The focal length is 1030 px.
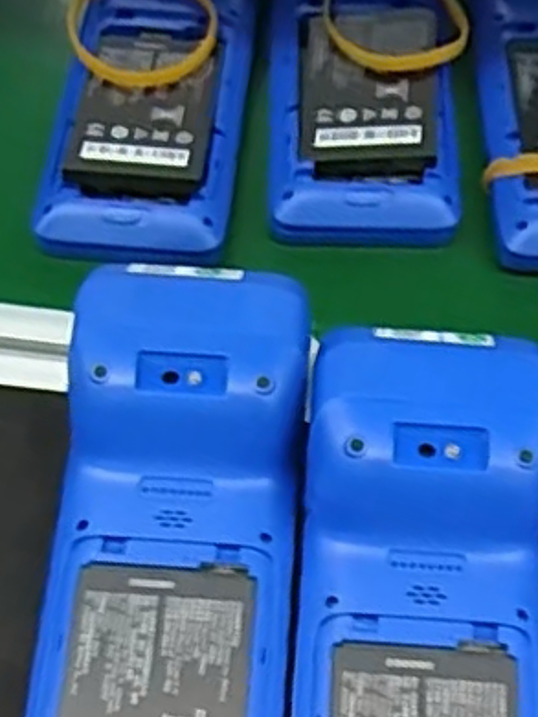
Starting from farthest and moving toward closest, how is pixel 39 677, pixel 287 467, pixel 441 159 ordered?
pixel 441 159 → pixel 287 467 → pixel 39 677

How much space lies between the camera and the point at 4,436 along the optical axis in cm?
38.6

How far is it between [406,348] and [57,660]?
153mm

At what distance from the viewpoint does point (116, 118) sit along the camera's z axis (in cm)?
45.2

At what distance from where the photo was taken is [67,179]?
442 mm

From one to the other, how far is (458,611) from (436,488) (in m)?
0.040

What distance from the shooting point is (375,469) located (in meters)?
0.324

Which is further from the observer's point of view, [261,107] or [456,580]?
[261,107]

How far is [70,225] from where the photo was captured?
440 mm

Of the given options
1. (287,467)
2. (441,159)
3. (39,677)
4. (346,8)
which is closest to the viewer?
(39,677)

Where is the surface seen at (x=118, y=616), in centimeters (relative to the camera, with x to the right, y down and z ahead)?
(-4.9, 8.3, 32.3)

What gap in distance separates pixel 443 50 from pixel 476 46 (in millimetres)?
29

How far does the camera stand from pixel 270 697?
31.2cm

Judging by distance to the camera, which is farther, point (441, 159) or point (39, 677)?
point (441, 159)

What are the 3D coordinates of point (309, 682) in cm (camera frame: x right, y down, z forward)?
(1.3, 10.3, 31.6)

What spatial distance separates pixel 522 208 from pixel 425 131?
52 mm

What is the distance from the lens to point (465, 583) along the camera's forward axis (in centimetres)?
32.7

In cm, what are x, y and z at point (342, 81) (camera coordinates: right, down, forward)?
(3.2, -11.9, 47.0)

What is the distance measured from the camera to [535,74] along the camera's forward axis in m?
0.479

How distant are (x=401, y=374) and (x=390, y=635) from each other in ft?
0.278

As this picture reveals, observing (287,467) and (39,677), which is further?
(287,467)

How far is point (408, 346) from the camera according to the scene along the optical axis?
1.140 ft
